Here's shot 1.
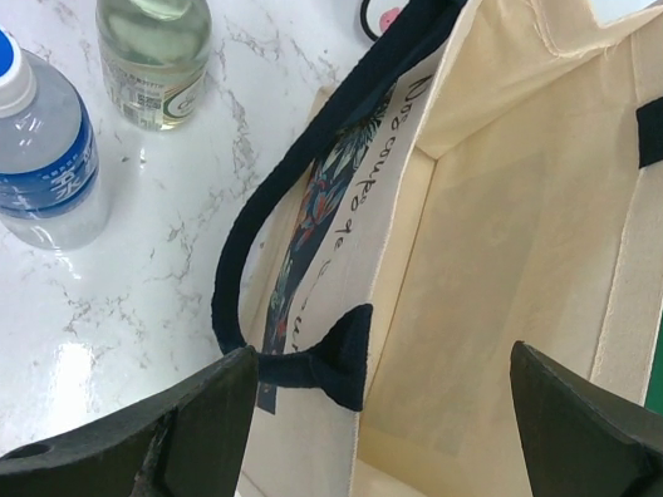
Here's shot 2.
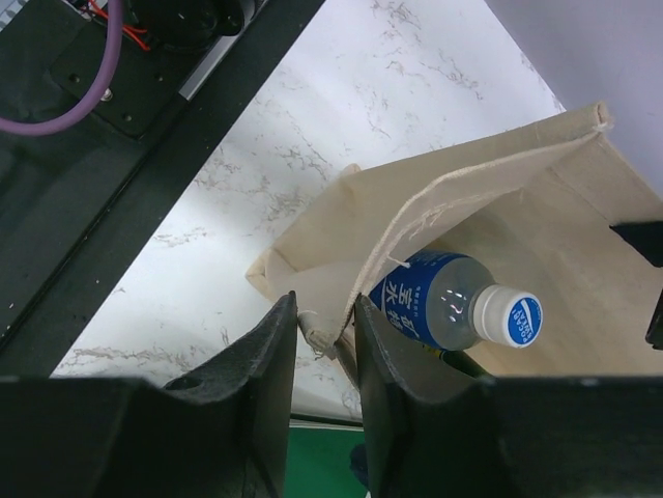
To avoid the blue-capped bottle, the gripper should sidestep left.
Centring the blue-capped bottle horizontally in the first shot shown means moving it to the right.
